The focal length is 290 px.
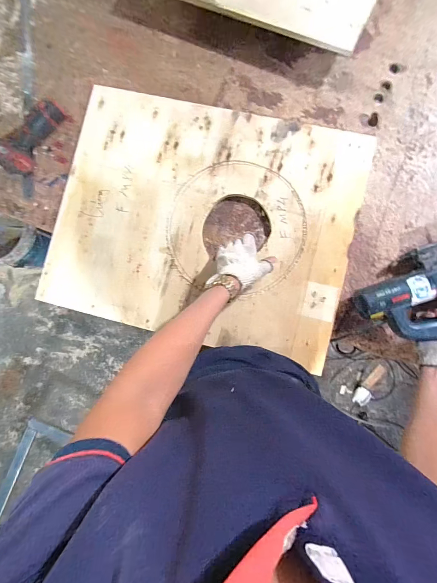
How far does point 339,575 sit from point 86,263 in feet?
2.160

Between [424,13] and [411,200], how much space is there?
1.345 ft

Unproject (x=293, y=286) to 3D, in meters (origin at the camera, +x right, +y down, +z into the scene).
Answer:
(0.161, -0.010, 0.622)

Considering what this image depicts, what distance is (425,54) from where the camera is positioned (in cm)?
62.9

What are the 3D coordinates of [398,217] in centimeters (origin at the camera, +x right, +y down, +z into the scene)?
(38.8, -15.9, 62.5)

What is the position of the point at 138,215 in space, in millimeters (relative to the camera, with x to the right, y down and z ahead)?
(-181, -173, 654)

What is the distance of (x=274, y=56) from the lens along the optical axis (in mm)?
657

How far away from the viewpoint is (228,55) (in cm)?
66.6

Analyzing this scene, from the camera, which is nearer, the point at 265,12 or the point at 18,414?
the point at 265,12

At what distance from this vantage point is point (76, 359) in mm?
1396

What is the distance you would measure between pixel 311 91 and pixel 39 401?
1.628m

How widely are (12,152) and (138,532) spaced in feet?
2.513

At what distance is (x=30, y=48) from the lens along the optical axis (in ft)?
2.323

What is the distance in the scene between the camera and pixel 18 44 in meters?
0.707

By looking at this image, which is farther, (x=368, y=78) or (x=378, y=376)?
(x=378, y=376)

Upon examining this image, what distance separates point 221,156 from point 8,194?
51.9cm

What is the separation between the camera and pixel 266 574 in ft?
0.461

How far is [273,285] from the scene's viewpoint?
62.7 centimetres

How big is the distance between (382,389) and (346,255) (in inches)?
36.47

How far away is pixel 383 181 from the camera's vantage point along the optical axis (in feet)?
2.062

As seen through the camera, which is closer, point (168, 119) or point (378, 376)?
point (168, 119)
